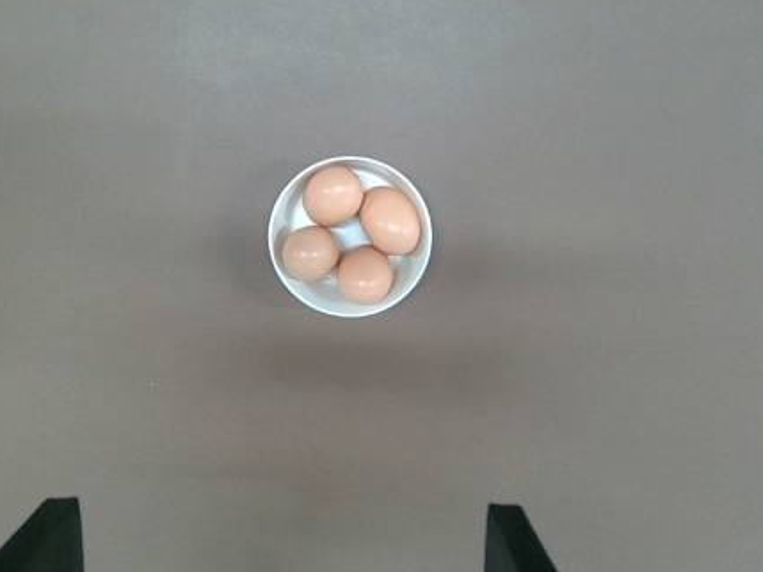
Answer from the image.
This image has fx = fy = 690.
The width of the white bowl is 12.0 cm.
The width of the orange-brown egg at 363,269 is 3.9 cm.
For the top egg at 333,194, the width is 4.4 cm.
